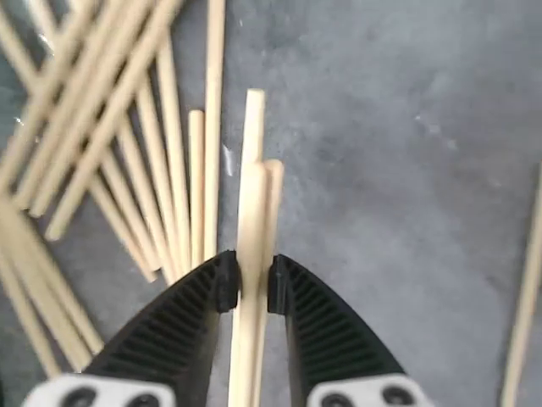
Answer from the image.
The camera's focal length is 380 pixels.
In this picture, how far from the camera is the surface at [305, 295]? [metres]
=> around 0.107 m
Has the surface at [250, 40] got more than 0.084 m of space between it and the camera? (yes/no)
=> yes
Estimate the real-world distance between the surface at [170, 222] and the surface at [250, 40]. [metres]
=> around 0.083 m
